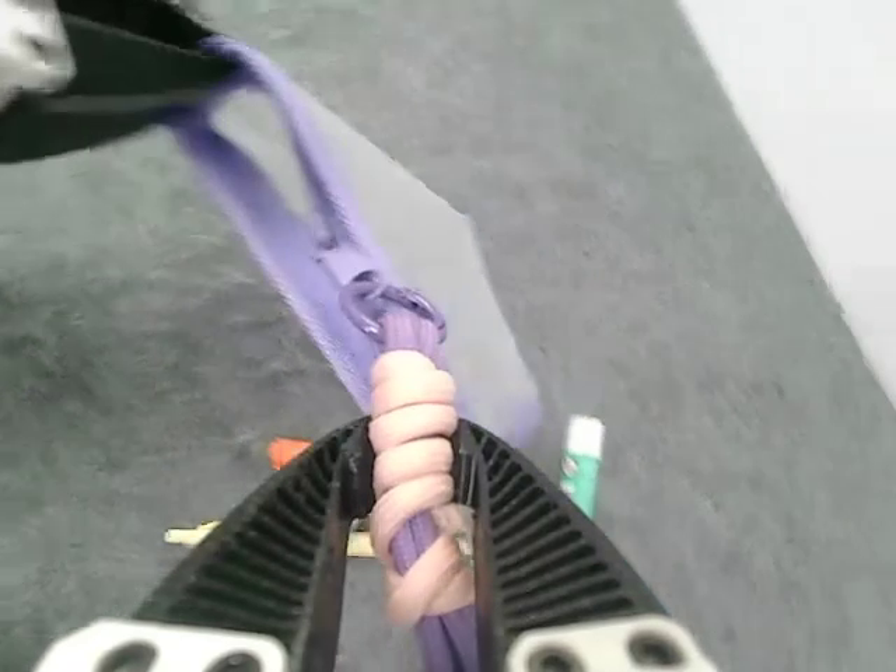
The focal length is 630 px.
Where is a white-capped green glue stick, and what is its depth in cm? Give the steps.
Pixel: (583, 451)
Opposite edges: (562, 463), (599, 468)
Size in the image = √((599 − 562)² + (468 − 463)²) = 37 px
Actual size ≈ 2.0 cm
Distance = focal length × actual size / size in the image = 630 × 2.0 / 37 = 34.1 cm
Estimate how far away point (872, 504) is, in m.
0.441
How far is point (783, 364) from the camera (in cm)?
44.2
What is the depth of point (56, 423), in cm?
26.9
